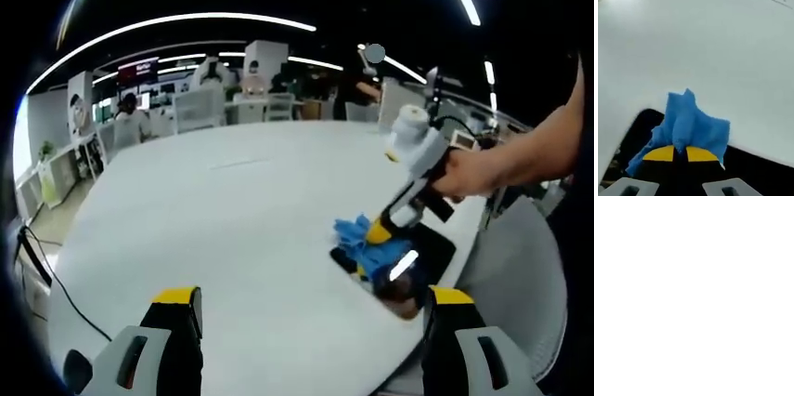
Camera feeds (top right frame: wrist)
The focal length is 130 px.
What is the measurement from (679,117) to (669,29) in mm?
169

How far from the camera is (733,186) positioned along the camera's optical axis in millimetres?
56

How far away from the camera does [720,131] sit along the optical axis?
11.3 cm

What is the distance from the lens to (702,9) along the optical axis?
228 mm

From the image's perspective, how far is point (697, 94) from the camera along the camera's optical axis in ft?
0.524

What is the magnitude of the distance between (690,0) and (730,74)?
218mm

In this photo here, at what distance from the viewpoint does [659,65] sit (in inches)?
7.05

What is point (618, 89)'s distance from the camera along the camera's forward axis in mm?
168

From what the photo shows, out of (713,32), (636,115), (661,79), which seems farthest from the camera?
(713,32)

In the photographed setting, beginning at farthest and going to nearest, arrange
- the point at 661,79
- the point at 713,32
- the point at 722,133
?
the point at 713,32 > the point at 661,79 > the point at 722,133

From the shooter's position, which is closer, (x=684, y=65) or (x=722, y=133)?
(x=722, y=133)

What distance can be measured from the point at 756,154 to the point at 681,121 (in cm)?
9.5

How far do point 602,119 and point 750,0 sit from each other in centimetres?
40.5

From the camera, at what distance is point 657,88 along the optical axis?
166 mm

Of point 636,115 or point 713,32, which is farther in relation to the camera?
point 713,32

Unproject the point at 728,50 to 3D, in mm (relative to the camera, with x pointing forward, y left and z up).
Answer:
(183, -51, 70)

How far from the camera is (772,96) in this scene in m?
0.153

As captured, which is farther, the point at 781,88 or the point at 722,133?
the point at 781,88

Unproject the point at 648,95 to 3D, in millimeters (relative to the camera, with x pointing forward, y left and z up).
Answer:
(162, 62, 3)

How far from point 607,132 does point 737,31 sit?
257 mm

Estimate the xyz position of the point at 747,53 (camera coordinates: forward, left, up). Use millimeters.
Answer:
(179, -80, 64)

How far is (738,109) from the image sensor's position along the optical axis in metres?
0.150

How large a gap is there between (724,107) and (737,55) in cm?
8.3
